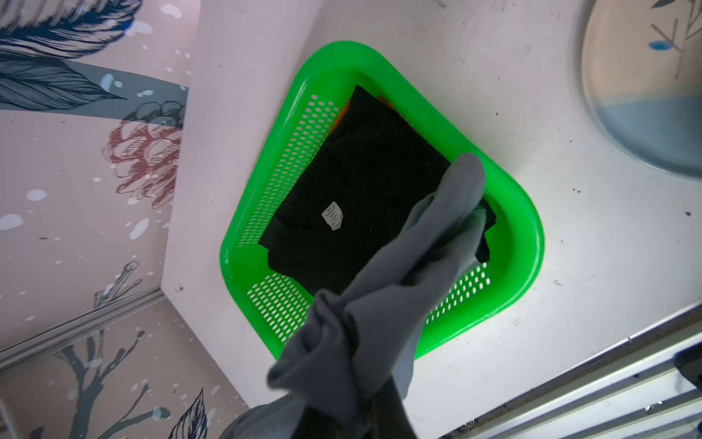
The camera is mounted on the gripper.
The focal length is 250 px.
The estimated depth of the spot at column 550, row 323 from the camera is 26.7 cm.
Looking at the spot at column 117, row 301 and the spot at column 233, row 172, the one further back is the spot at column 117, row 301.
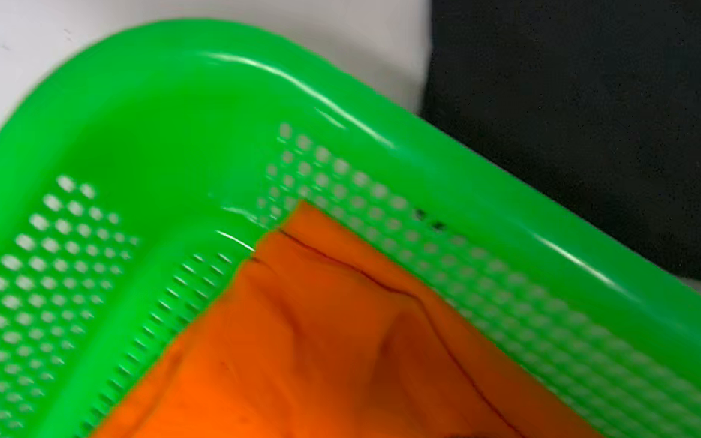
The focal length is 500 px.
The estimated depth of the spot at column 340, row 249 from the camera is 20.9 cm.
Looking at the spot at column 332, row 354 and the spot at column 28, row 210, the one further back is the spot at column 332, row 354.
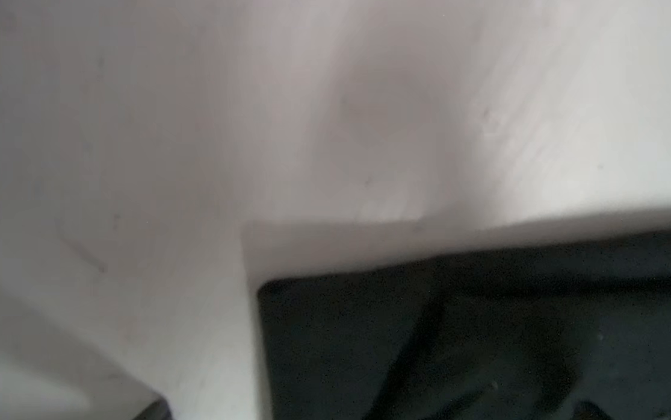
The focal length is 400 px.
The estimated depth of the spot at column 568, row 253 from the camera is 8.2 cm.
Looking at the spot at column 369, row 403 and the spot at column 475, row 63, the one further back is the spot at column 369, row 403.
